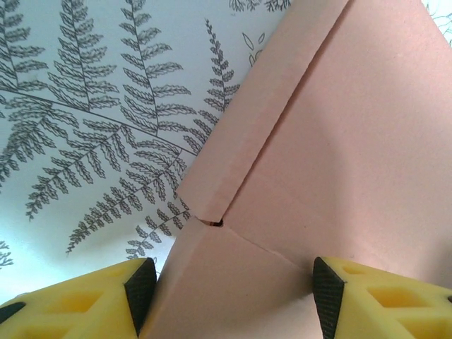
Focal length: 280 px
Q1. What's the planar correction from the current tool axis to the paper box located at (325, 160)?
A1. right 3.1cm / up 3.5cm

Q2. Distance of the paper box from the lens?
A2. 9.2cm

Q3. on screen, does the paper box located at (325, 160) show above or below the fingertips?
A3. above

